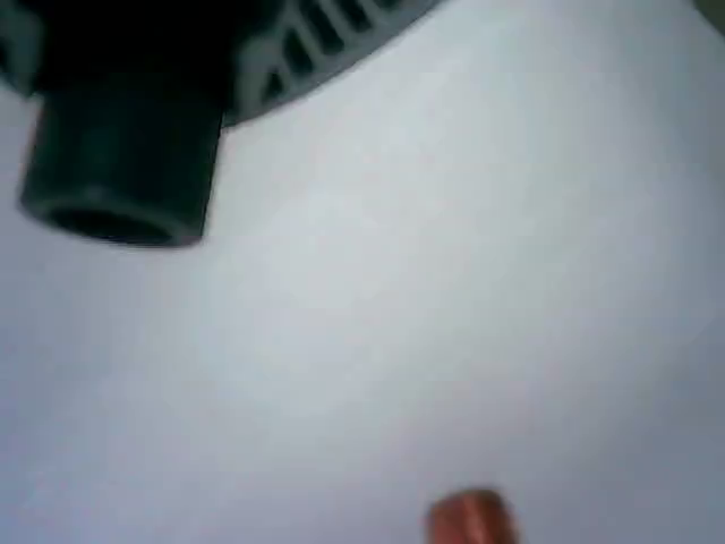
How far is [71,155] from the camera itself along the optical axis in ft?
0.215

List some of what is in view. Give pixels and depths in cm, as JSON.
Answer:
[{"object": "dark sleeve", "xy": [119, 159], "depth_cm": 6.5}]

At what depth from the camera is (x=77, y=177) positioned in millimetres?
65

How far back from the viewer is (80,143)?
6.5 centimetres
